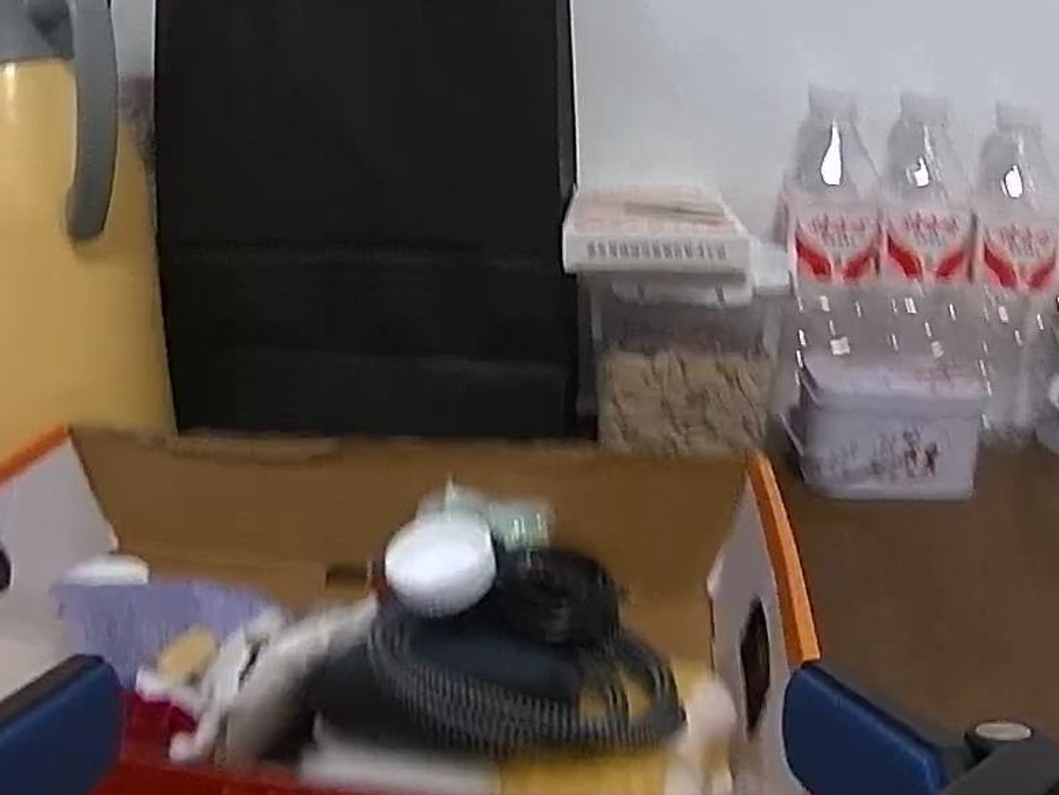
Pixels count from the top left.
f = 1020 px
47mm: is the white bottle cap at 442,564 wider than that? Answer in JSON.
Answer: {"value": false}
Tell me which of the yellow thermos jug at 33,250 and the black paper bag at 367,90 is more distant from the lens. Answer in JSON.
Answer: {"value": "black paper bag"}
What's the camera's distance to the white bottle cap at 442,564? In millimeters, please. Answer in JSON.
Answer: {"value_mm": 276}
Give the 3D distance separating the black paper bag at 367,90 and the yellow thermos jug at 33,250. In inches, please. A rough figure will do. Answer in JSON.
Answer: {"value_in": 8}
